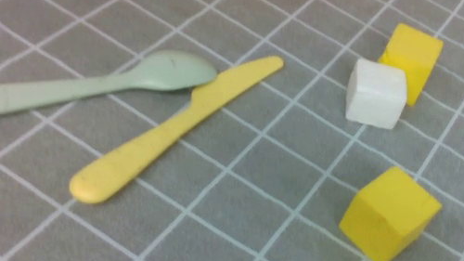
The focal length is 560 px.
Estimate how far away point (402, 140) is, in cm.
38.5
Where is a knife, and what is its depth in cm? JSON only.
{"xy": [114, 170], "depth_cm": 30.5}
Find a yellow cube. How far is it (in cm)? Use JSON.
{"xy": [391, 212], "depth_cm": 30.0}
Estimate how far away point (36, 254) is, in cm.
27.8
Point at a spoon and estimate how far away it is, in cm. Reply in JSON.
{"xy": [168, 69], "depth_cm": 35.7}
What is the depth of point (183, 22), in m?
0.400
